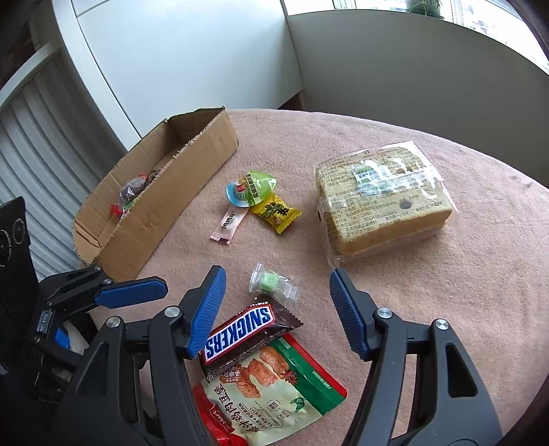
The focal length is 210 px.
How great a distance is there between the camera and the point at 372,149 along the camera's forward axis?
0.168 m

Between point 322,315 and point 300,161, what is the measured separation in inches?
6.87

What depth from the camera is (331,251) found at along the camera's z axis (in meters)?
0.150

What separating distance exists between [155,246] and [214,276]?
0.154m

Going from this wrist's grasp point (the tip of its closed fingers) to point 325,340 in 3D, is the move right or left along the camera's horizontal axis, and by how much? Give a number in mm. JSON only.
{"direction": "right", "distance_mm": 33}

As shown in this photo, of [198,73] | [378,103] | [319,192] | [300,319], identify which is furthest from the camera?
[378,103]

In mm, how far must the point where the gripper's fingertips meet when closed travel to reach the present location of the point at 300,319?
43

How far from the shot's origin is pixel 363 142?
241mm

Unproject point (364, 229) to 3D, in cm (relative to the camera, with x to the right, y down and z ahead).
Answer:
(6.3, 0.9, 14.0)

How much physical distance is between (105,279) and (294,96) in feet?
2.787

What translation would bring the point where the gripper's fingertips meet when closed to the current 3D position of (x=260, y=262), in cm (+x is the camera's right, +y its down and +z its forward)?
(-1.4, 0.2, 4.5)

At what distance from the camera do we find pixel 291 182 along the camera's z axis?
0.229 meters

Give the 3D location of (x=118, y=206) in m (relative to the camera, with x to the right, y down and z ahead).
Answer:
(-0.246, -0.016, 0.262)

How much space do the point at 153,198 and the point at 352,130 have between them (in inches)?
10.30

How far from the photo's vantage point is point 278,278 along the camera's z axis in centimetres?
16.2

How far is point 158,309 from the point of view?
16.9 centimetres

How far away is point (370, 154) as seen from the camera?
0.166 meters

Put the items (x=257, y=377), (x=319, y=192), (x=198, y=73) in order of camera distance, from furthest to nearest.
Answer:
1. (x=198, y=73)
2. (x=319, y=192)
3. (x=257, y=377)

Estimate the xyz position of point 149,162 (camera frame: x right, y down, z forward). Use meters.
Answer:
(-0.228, -0.097, 0.323)

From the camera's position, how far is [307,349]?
12.4cm

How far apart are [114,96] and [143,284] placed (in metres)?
0.366

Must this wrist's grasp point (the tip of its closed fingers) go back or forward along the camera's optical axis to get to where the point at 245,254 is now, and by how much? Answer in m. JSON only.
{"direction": "forward", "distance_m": 0.056}

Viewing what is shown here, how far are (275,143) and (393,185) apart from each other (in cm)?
17.9

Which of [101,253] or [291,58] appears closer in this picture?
[101,253]

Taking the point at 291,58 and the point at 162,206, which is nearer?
the point at 162,206

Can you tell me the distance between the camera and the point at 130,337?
0.188ft
